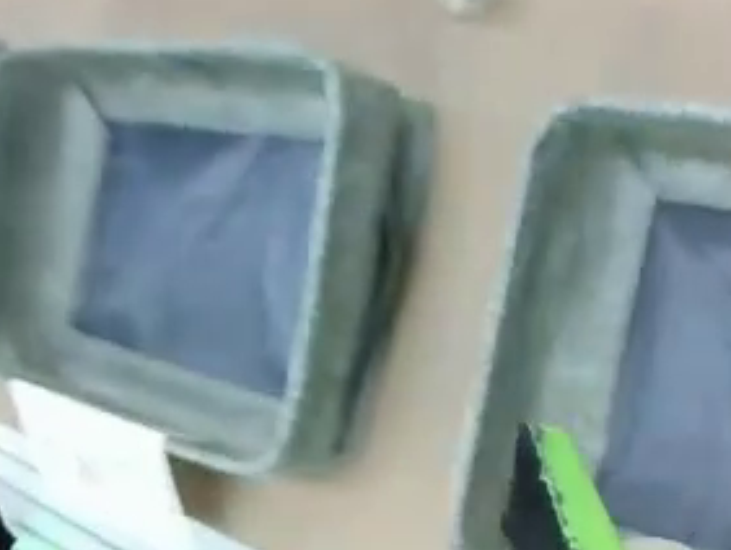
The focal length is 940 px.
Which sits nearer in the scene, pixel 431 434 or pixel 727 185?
pixel 727 185

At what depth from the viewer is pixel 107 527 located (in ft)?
2.604

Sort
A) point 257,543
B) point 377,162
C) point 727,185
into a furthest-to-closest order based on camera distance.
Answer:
point 257,543 → point 377,162 → point 727,185

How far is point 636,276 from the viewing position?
0.464m

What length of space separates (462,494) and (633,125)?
0.179m

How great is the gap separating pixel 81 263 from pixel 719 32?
17.70 inches

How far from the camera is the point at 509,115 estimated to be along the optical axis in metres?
0.520

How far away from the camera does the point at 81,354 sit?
64.3 cm

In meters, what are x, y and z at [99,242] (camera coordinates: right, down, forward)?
(-0.187, -0.023, 0.651)

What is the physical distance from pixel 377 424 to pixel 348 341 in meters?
0.061

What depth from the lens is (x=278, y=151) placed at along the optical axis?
23.08 inches

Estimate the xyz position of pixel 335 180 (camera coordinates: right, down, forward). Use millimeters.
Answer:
(-14, -46, 457)

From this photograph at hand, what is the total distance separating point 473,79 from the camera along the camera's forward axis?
53.4cm

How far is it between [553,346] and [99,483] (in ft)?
0.946

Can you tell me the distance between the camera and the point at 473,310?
51.8 centimetres

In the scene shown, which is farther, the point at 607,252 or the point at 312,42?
the point at 312,42

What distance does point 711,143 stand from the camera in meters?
0.404

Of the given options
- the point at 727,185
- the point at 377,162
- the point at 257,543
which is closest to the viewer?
the point at 727,185

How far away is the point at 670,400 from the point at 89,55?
0.393 metres

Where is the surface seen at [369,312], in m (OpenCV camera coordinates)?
(0.002, 0.021, 0.518)

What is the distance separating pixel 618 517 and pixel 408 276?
179 mm

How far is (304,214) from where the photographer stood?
57.2 centimetres
